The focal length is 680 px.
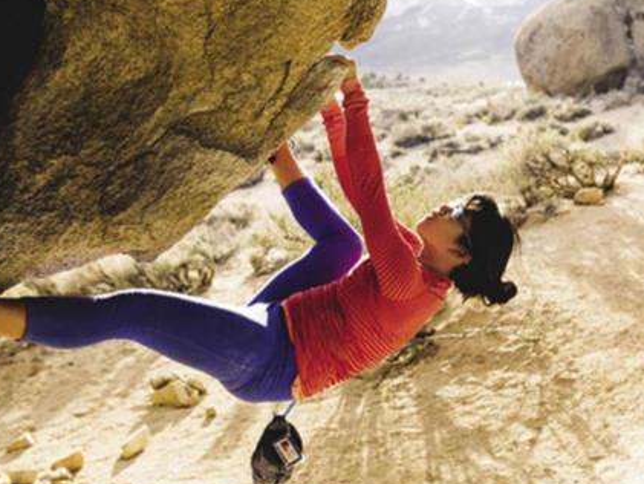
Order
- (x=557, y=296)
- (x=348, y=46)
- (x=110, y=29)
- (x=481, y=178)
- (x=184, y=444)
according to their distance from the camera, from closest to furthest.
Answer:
(x=110, y=29) < (x=348, y=46) < (x=184, y=444) < (x=557, y=296) < (x=481, y=178)

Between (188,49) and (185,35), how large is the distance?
5 centimetres

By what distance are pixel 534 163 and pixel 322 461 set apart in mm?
5721

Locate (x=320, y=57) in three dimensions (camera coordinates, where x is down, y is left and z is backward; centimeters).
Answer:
(-63, 1, -233)

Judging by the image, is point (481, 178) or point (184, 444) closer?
point (184, 444)

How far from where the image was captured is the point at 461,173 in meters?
11.2

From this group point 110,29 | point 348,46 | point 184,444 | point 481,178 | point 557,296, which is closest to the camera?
point 110,29

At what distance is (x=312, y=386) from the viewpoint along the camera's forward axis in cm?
261

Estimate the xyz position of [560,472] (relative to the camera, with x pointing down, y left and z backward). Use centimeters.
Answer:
(122, -126, -369)

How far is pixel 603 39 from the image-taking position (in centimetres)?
1809

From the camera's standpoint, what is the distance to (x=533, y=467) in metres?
3.77

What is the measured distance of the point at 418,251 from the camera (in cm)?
284

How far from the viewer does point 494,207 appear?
268 centimetres

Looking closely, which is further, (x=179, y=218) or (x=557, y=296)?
(x=557, y=296)

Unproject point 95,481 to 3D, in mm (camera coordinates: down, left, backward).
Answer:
(1511, 1427, -4185)

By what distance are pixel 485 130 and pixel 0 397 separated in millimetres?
13457

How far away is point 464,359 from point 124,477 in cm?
252

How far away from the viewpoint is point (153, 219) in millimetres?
2423

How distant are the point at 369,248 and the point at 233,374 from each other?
67 centimetres

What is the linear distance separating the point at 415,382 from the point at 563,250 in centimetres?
234

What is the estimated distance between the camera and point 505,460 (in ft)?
12.8

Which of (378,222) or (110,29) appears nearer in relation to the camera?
(110,29)

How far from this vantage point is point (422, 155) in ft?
48.8
